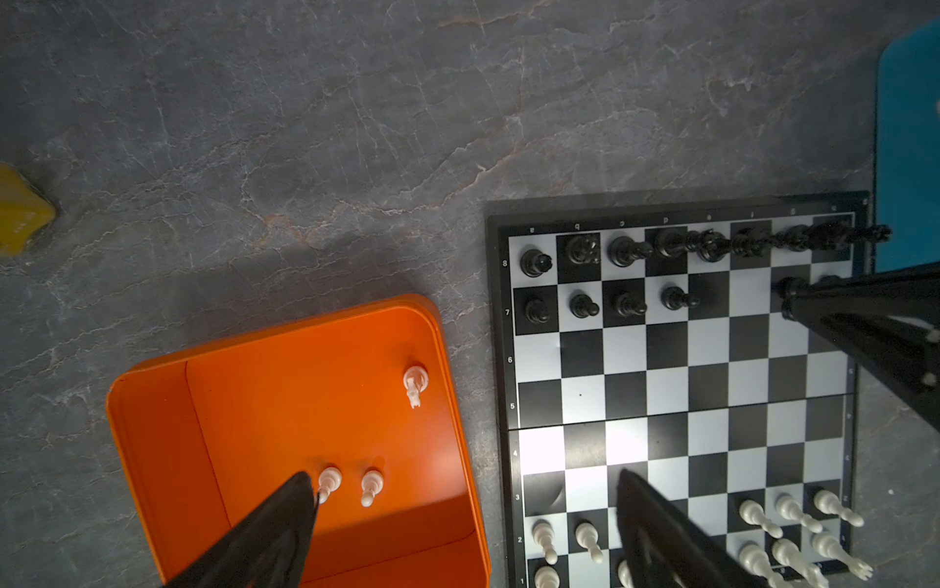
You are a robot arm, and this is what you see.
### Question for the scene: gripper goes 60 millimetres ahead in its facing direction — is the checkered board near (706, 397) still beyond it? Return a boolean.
true

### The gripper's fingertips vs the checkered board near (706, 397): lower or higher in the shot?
lower

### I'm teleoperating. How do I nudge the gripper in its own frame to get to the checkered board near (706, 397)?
181 millimetres to the right, 82 millimetres down and 124 millimetres forward

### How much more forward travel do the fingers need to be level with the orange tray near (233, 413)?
118 millimetres

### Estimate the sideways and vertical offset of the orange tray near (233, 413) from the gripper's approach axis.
166 millimetres to the left and 86 millimetres down

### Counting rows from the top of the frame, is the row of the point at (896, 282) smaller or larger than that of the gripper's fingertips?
smaller

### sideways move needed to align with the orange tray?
166 millimetres to the left

